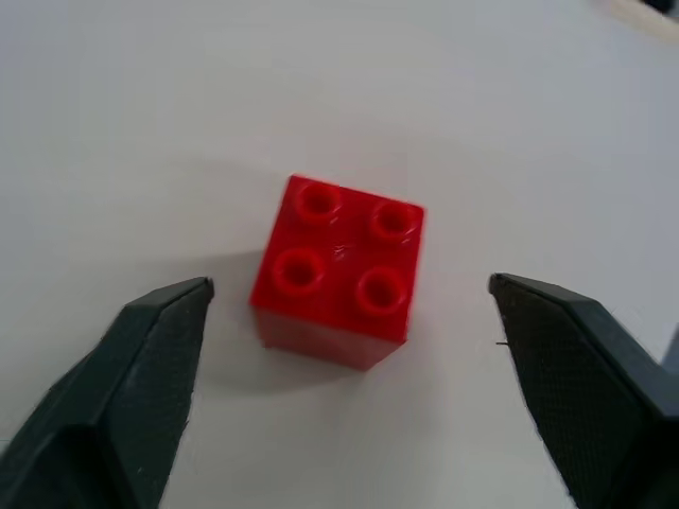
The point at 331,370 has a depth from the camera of 10.6 centimeters.
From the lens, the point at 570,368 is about 7.0 centimeters away.
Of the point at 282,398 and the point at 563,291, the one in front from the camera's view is the point at 563,291.
